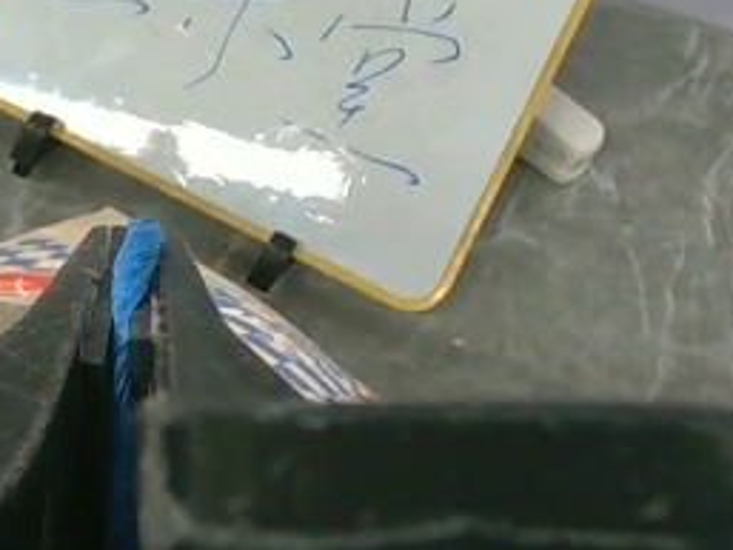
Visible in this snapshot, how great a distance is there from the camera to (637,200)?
0.67 meters

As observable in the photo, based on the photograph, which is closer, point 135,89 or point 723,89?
point 135,89

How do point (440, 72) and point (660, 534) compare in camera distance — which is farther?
point (440, 72)

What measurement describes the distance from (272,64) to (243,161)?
53 millimetres

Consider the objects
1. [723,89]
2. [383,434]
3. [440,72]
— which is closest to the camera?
[383,434]

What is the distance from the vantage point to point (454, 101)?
0.58 metres

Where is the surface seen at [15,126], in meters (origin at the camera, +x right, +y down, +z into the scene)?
(-0.200, -0.083, 0.619)

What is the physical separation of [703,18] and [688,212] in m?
0.15

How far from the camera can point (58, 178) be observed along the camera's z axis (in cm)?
60.7

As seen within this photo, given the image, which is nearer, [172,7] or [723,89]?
[172,7]

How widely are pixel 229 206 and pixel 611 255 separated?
0.705ft

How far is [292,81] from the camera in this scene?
0.58 m

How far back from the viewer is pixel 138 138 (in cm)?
58.5

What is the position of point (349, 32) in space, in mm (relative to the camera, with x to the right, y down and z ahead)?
(-9, -126, 580)

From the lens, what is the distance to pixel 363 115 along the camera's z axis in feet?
1.90

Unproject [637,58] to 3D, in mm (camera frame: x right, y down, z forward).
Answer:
(167, -136, 720)

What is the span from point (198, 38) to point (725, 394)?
1.075 feet

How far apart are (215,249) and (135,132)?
76 mm

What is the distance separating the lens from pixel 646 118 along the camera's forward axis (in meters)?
0.70

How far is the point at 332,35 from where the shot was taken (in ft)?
1.90

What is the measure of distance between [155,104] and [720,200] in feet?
1.08

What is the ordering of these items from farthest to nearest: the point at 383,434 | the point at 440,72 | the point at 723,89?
the point at 723,89
the point at 440,72
the point at 383,434

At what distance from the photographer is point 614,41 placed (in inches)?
28.48
